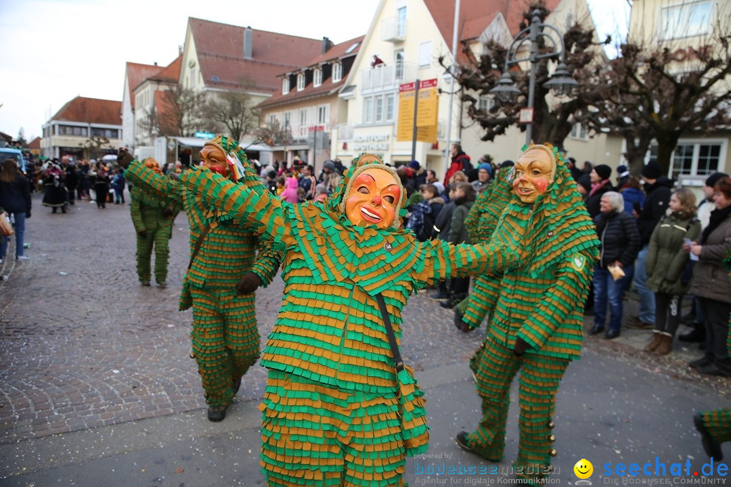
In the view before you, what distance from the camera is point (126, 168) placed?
374 centimetres

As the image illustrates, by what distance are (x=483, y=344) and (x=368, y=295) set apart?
1.62m

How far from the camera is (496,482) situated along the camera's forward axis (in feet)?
10.7

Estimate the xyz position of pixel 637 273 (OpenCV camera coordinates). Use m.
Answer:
(3.72, 0.41, 6.94)

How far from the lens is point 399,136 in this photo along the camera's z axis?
16172 mm

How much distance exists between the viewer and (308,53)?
161 ft

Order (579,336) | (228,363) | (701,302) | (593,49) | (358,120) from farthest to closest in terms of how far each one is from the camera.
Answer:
(358,120) > (593,49) > (701,302) > (228,363) > (579,336)

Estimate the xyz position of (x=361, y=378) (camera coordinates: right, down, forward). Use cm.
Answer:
(-2, 57, 214)

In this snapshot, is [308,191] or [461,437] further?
[308,191]

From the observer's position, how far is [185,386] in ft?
14.1

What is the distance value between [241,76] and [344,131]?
11.4 meters

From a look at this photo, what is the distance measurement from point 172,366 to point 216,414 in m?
1.17

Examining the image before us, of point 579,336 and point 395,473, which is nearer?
point 395,473

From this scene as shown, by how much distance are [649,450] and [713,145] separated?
63.8 ft

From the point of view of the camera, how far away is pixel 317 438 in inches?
83.3

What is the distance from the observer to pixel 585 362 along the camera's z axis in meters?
5.40

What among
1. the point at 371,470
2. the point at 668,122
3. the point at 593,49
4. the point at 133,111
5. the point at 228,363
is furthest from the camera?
the point at 133,111

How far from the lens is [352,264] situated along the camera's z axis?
87.1 inches

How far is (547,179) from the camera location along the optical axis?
318cm

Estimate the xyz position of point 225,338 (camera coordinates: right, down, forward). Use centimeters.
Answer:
(-104, 70, 375)

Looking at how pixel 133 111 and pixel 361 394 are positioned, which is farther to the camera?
pixel 133 111

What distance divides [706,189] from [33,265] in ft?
33.9

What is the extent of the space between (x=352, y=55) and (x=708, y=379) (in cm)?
2876
